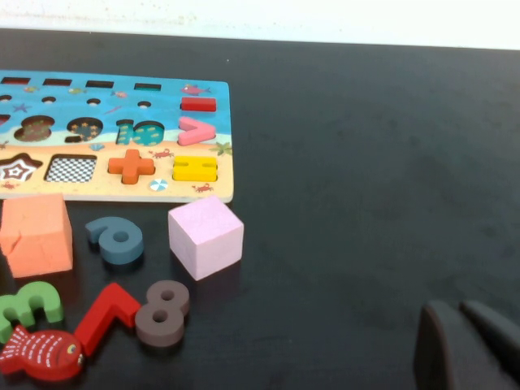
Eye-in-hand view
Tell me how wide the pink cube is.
It's about 1.7 inches across.
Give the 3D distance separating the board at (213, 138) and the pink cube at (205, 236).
Somewhere around 5.0 inches.
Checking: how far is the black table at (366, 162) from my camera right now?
It's 14.6 inches away.
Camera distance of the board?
Depth: 14.5 inches.
